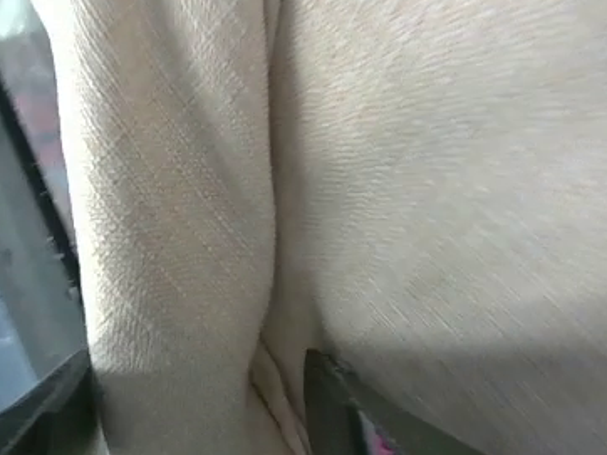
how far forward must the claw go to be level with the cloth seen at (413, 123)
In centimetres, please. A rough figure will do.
1 cm

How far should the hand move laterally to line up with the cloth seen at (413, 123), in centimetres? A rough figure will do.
4 cm right

